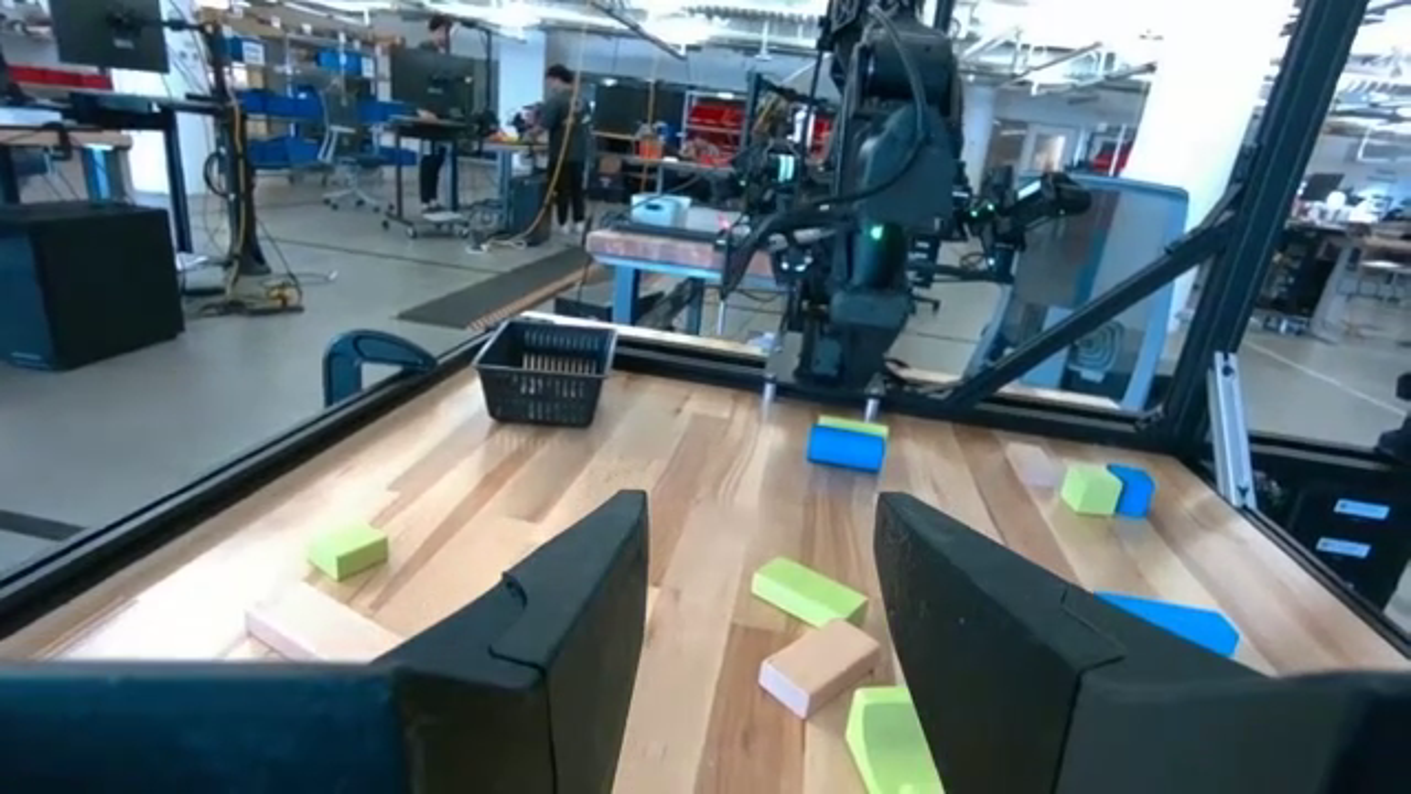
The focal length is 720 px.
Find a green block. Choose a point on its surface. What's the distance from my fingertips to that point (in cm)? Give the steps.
Where the fingertips would meet: at (777, 529), depth ≈ 11.0 cm
Green block: at (790, 585), depth ≈ 41.9 cm
Ahead = object depth - fingertip depth = 41.9 - 11.0 = 30.9 cm
Right of the fingertips ≈ 3.6 cm
Down from the fingertips ≈ 8.7 cm
Distance = √(ahead² + right² + down²) = √(30.9² + 3.6² + 8.7²) = 32.3 cm
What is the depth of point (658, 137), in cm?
388.8
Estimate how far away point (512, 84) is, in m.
4.36
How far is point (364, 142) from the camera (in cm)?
451.6
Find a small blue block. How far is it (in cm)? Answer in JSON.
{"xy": [1193, 618], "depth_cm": 42.1}
